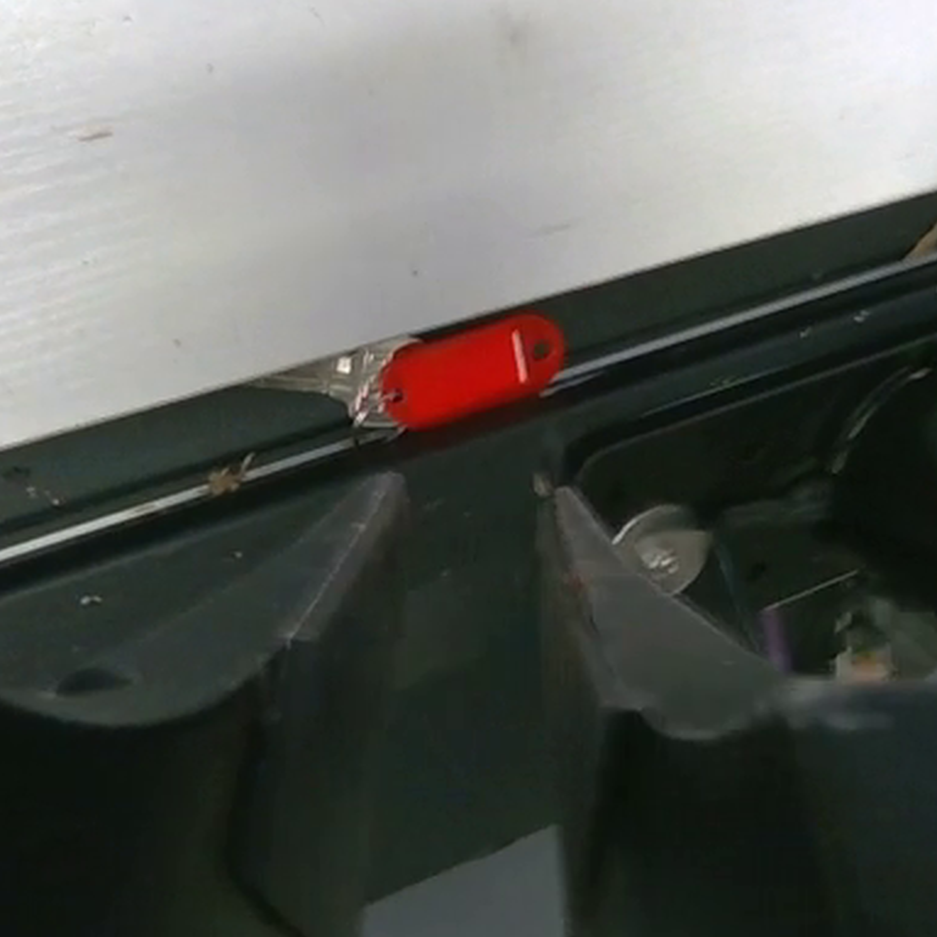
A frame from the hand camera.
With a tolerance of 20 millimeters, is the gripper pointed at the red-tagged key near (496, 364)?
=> no
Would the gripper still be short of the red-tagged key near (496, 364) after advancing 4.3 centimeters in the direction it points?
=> yes
